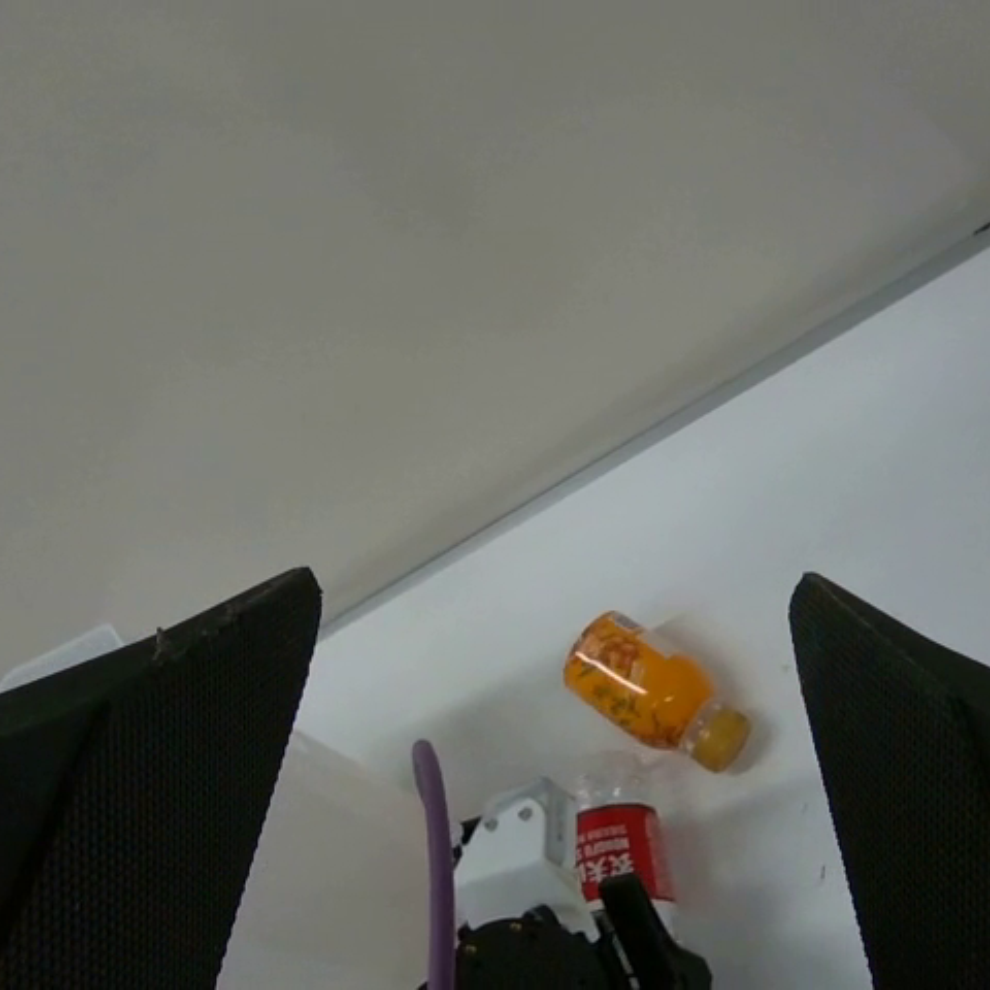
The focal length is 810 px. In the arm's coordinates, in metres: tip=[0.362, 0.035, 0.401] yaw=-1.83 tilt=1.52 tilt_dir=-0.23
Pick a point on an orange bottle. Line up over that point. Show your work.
Orange bottle: pixel (650, 689)
Spot straight below the gripper: (969, 912)
Gap right in the picture ≈ -0.144 m
Gap up in the picture ≈ 0.129 m
Picture right, in the arm's axes = (cos(yaw), sin(yaw)) = (cos(-1.83), sin(-1.83)) = (-0.256, -0.967)
Picture up, in the arm's axes = (-sin(yaw), cos(yaw)) = (0.967, -0.256)
Move = gap right × picture right + gap up × picture up = -0.144 × (-0.256, -0.967) + 0.129 × (0.967, -0.256) = (0.162, 0.106) m
Goal = tip + move = (0.362, 0.035) + (0.162, 0.106) = (0.524, 0.141) m
Length of the move = √(0.162² + 0.106²) = 0.194 m
Lined up before moving (within 0.02 m)? 0.194 ≥ 0.02, so no
